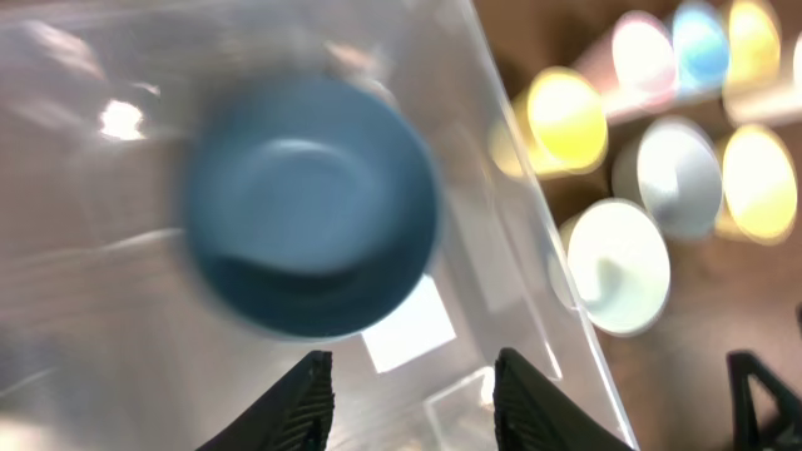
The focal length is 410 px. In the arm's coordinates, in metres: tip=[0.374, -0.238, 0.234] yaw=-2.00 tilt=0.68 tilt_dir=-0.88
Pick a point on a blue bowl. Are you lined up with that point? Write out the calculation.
Blue bowl: pixel (313, 194)
Where the gripper would land if it went straight down: (304, 311)
Gap right in the picture ~ 0.006 m
Gap up in the picture ~ 0.091 m
Picture right, in the arm's axes = (cos(yaw), sin(yaw)) = (cos(-2.00), sin(-2.00)) = (-0.416, -0.909)
Picture up, in the arm's axes = (-sin(yaw), cos(yaw)) = (0.909, -0.416)
Move = gap right * picture right + gap up * picture up = 0.006 * (-0.416, -0.909) + 0.091 * (0.909, -0.416) = (0.080, -0.043) m
Goal = tip + move = (0.374, -0.238) + (0.080, -0.043) = (0.454, -0.281) m
Length of the move = sqrt(0.080**2 + (-0.043)**2) = 0.091 m
Lined up (within 0.02 m)? 0.091 >= 0.02, so no
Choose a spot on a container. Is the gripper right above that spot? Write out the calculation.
Container: pixel (120, 68)
Where the gripper would land if it went straight down: (304, 311)
Gap right in the picture ~ -0.139 m
Gap up in the picture ~ 0.176 m
Picture right, in the arm's axes = (cos(yaw), sin(yaw)) = (cos(-2.00), sin(-2.00)) = (-0.416, -0.909)
Picture up, in the arm's axes = (-sin(yaw), cos(yaw)) = (0.909, -0.416)
Move = gap right * picture right + gap up * picture up = -0.139 * (-0.416, -0.909) + 0.176 * (0.909, -0.416) = (0.218, 0.053) m
Goal = tip + move = (0.374, -0.238) + (0.218, 0.053) = (0.592, -0.185) m
Length of the move = sqrt(0.218**2 + 0.053**2) = 0.224 m
Lined up (within 0.02 m)? 0.224 >= 0.02, so no
